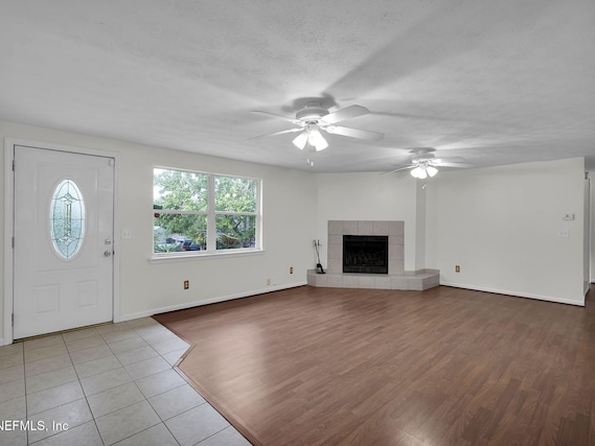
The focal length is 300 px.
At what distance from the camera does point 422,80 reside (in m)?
2.09

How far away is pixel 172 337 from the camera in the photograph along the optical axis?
3.19 meters

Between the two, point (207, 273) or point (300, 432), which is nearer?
point (300, 432)

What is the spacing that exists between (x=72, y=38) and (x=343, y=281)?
512cm

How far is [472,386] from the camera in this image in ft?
7.79

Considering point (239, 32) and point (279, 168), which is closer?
point (239, 32)

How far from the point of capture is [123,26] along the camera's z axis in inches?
58.4

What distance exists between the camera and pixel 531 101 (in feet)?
8.07

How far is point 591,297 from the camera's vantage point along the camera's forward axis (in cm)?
529

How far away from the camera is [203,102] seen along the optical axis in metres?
2.46

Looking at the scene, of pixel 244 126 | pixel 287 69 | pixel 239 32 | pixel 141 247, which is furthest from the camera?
pixel 141 247

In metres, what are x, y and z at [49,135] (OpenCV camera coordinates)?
(-2.70, -0.96, 3.15)

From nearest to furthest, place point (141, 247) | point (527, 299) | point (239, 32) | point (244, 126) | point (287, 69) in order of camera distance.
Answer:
point (239, 32) < point (287, 69) < point (244, 126) < point (141, 247) < point (527, 299)

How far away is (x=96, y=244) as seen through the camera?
3474 millimetres

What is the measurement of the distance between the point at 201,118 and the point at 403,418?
115 inches

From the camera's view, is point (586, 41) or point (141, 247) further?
point (141, 247)

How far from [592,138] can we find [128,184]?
18.3 feet

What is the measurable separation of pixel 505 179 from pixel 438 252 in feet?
5.73

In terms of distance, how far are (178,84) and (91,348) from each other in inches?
105

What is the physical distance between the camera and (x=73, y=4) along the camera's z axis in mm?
1323

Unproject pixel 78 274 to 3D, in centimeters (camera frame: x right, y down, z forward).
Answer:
(-252, 59, 334)

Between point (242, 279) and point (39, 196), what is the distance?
286 centimetres

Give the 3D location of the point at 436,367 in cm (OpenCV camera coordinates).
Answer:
(123, 128, 268)
